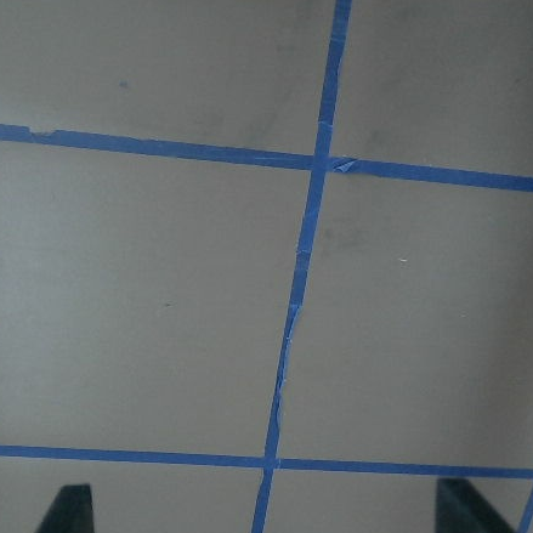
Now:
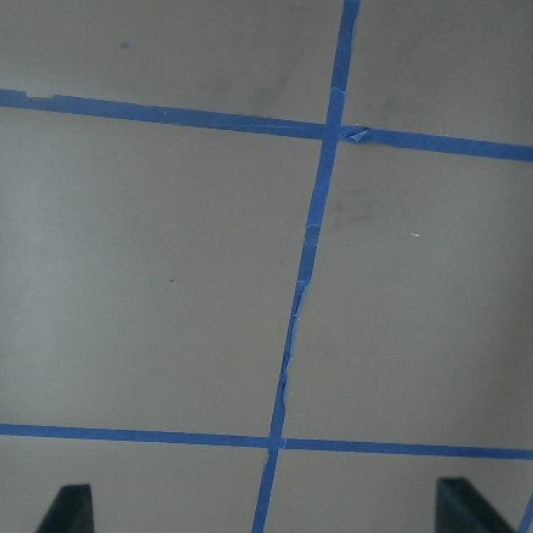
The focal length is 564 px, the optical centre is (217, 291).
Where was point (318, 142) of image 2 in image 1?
[307, 172]
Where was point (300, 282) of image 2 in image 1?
[292, 306]
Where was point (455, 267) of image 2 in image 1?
[442, 291]
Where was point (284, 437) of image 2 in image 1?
[279, 457]
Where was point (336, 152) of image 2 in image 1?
[325, 182]
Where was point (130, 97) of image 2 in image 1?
[128, 132]
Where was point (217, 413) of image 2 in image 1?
[213, 434]
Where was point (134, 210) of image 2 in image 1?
[131, 238]
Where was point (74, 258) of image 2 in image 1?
[74, 283]
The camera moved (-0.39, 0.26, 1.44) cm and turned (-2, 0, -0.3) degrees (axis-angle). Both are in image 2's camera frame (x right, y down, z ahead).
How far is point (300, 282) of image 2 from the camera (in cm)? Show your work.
In image 1: (292, 306)
Lens distortion: small
With the camera's turn undone = (292, 306) rotated by (2, 0, 0.3) degrees = (292, 287)
Disparity in x = 292 - 300 = -8 px, too small to triangulate
Depth ≈ 39.8 cm
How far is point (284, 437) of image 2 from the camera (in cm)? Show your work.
In image 1: (279, 457)
Lens distortion: small
With the camera's turn undone = (279, 457) rotated by (2, 0, 0.3) degrees = (278, 436)
Disparity in x = 278 - 284 = -6 px, too small to triangulate
Depth ≈ 44.7 cm
